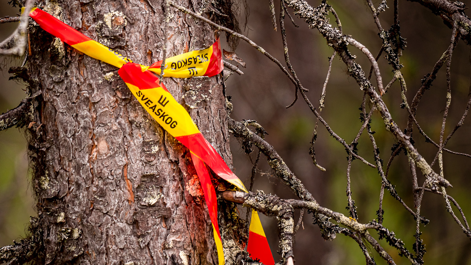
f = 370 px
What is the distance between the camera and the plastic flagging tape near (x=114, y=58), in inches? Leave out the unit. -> 16.6
